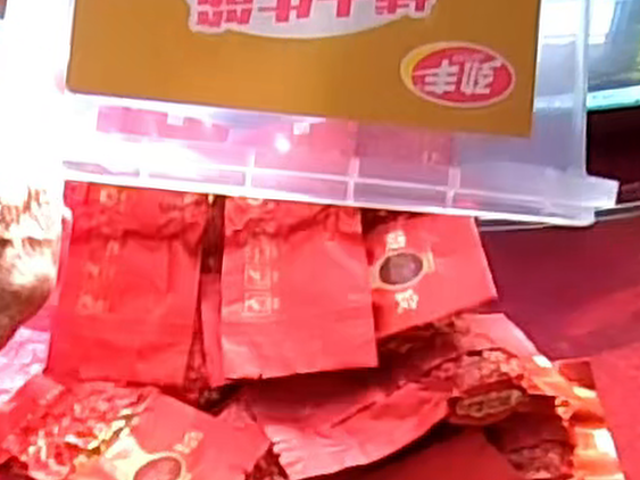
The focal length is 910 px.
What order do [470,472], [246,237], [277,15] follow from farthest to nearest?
[246,237] > [470,472] > [277,15]

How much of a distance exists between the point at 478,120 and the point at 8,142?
5.94 inches

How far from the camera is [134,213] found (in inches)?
14.53

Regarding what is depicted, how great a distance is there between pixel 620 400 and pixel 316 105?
18.2 centimetres

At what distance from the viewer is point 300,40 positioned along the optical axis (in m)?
0.262

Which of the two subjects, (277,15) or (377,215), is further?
(377,215)

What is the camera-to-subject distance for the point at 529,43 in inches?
10.64

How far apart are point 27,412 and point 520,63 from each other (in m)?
0.232

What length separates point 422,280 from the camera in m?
0.343

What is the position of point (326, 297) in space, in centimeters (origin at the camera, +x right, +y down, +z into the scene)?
(0.2, 2.1, 34.3)

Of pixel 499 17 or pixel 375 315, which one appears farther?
pixel 375 315

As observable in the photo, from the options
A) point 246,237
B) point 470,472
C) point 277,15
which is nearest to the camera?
point 277,15

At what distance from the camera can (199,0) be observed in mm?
254

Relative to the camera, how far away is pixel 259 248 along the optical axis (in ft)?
1.171

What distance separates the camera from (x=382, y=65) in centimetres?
26.5

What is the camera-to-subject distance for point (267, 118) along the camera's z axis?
392 millimetres

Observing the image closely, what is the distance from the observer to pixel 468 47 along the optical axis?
26.7 centimetres

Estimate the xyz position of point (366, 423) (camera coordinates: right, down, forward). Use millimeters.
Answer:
(16, 64, 324)

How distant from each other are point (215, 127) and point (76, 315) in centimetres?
9.7

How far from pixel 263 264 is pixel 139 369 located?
6.4cm

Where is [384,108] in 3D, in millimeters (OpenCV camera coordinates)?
(19, -39, 269)

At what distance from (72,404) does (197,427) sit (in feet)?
0.168

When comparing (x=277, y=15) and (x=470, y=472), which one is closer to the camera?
(x=277, y=15)
